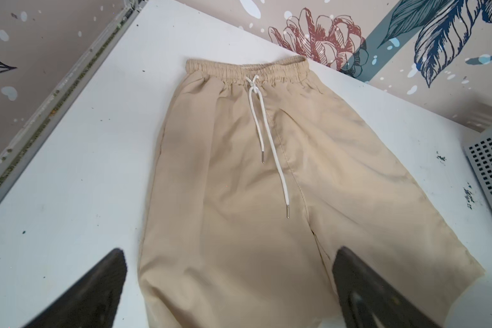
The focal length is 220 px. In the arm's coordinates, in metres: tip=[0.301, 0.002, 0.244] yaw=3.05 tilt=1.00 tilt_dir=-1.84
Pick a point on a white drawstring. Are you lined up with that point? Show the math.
White drawstring: at (274, 155)
Spot straight below the gripper: (181, 263)
Error right in the picture: about 0.154 m
Error up in the picture: about 0.163 m
Picture right, in the arm's axes = (cos(yaw), sin(yaw)) = (cos(3.05), sin(3.05)) = (-0.996, 0.091)
Picture up, in the arm's axes = (-sin(yaw), cos(yaw)) = (-0.091, -0.996)
Move = error right * picture right + error up * picture up = 0.154 * (-0.996, 0.091) + 0.163 * (-0.091, -0.996) = (-0.168, -0.148) m
New position = tip + move = (0.301, 0.002) + (-0.168, -0.148) = (0.133, -0.146) m
Length of the move = sqrt((-0.168)^2 + (-0.148)^2) = 0.224 m
Lined up (within 0.02 m)? 0.224 >= 0.02, so no
